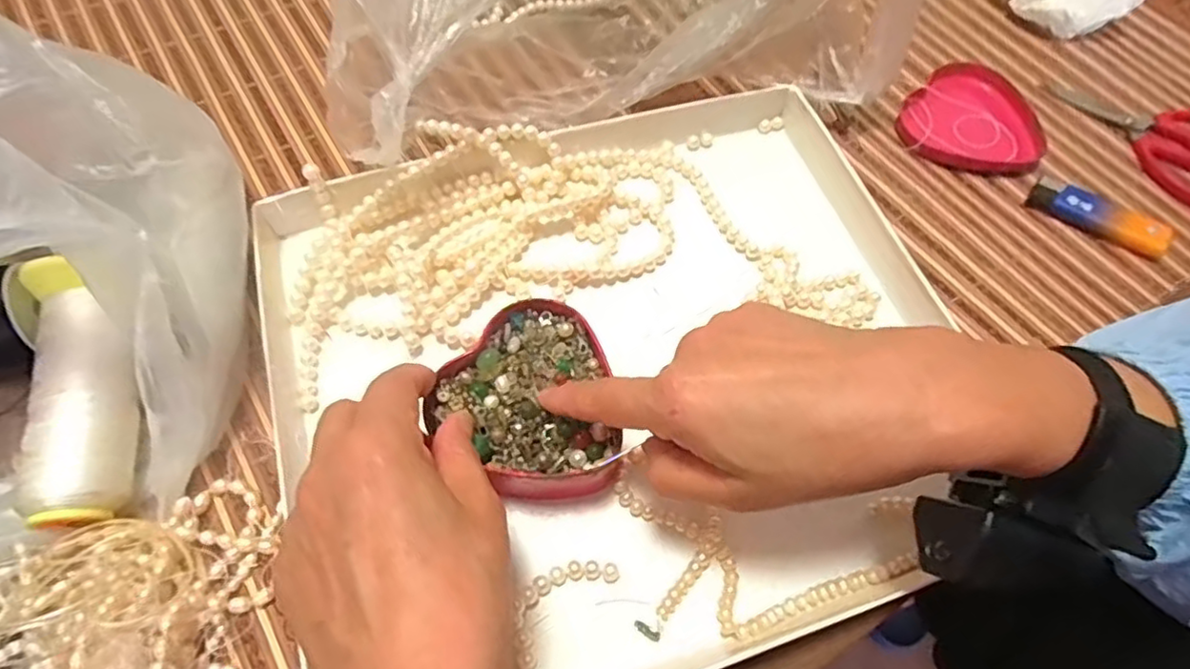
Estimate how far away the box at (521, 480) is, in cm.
31.0
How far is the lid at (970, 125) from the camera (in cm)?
44.0
